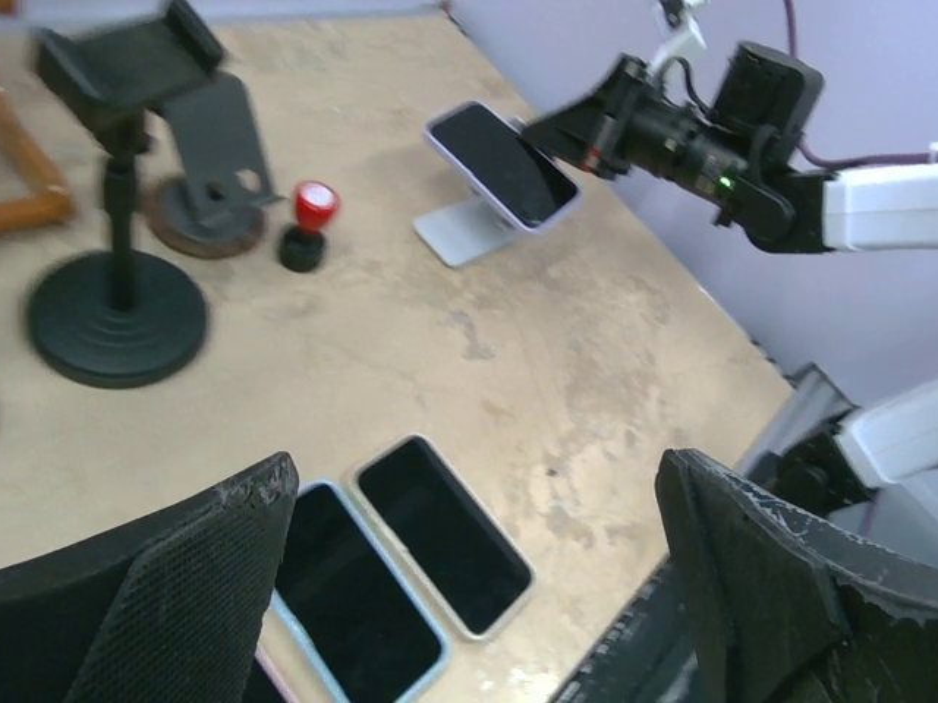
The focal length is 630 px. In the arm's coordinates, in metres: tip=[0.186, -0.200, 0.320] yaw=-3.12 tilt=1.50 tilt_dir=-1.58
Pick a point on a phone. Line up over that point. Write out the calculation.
Phone: pixel (368, 636)
Where the gripper would land: (287, 694)
Gap right in the image ≈ 0.041 m
Gap up in the image ≈ 0.035 m
Image right, in the arm's axes = (cos(yaw), sin(yaw)) = (cos(-3.12), sin(-3.12)) = (-1.000, -0.022)
Image up, in the arm's axes = (-sin(yaw), cos(yaw)) = (0.022, -1.000)
Move = gap right * image right + gap up * image up = 0.041 * (-1.000, -0.022) + 0.035 * (0.022, -1.000) = (-0.040, -0.036) m
New position = tip + move = (0.186, -0.200) + (-0.040, -0.036) = (0.146, -0.236) m
Length of the move = sqrt((-0.040)^2 + (-0.036)^2) = 0.054 m
Lined up already (within 0.02 m)? 0.054 >= 0.02, so no
